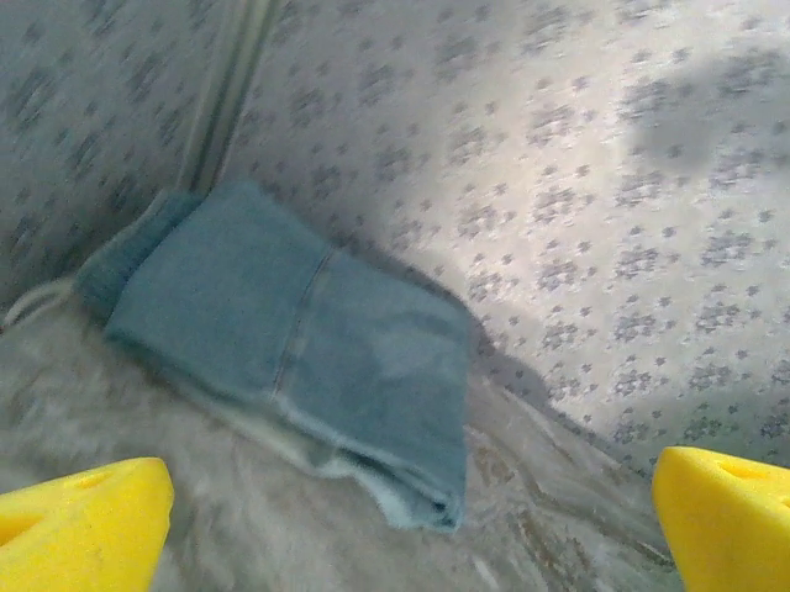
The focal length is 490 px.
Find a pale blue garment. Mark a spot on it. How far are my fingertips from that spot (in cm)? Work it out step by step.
Where the fingertips would meet: pixel (407, 478), depth ≈ 9.3 cm
Pale blue garment: pixel (330, 358), depth ≈ 46.7 cm
Ahead = object depth - fingertip depth = 46.7 - 9.3 = 37.4 cm
Right of the fingertips ≈ -6.9 cm
Down from the fingertips ≈ 2.4 cm
Total distance = √(ahead² + right² + down²) = √(37.4² + (-6.9)² + 2.4²) = 38.1 cm
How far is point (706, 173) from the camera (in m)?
0.479
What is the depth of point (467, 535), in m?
0.453
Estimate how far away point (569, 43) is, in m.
0.454
